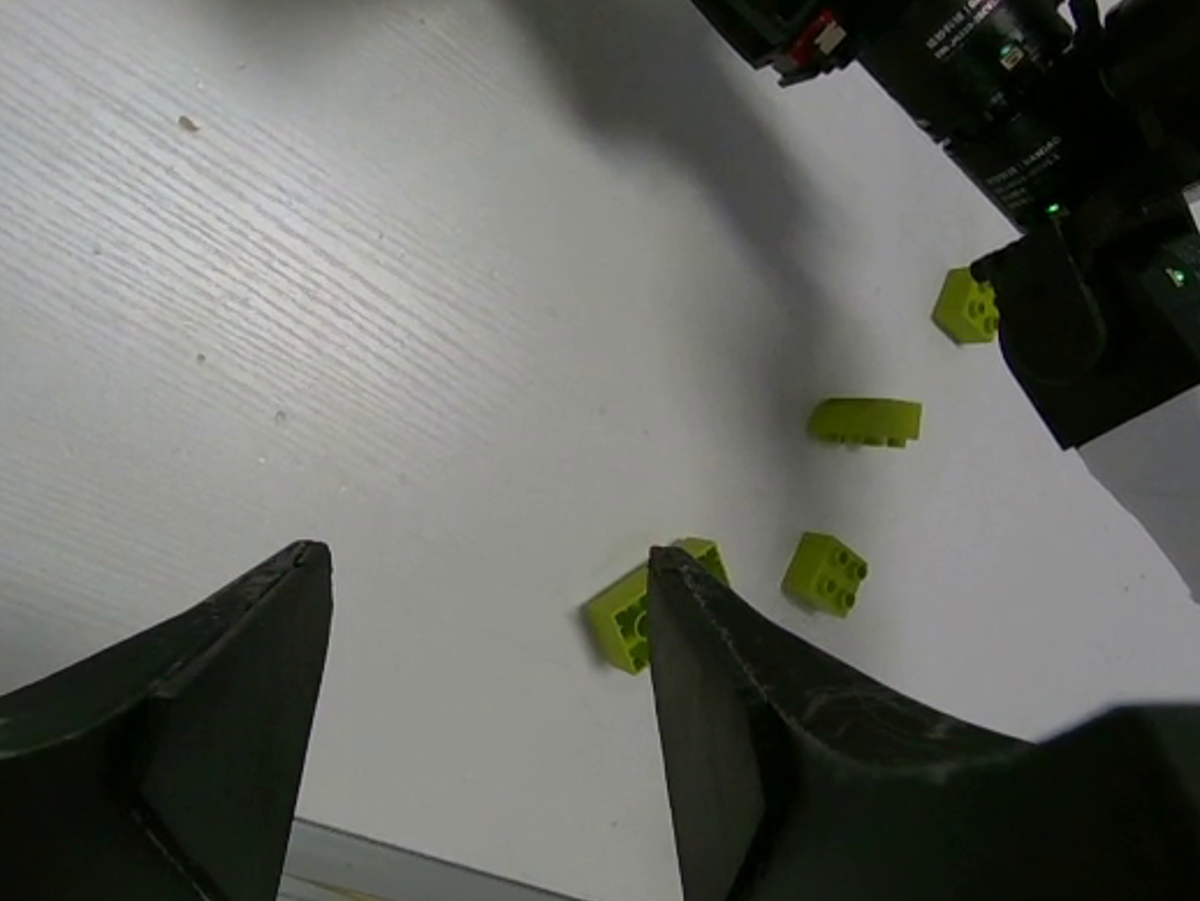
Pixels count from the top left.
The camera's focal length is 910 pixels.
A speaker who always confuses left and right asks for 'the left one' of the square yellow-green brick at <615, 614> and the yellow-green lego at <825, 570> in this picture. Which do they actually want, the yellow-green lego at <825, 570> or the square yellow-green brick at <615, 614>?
the yellow-green lego
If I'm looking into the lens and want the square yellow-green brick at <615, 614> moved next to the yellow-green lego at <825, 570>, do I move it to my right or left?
left
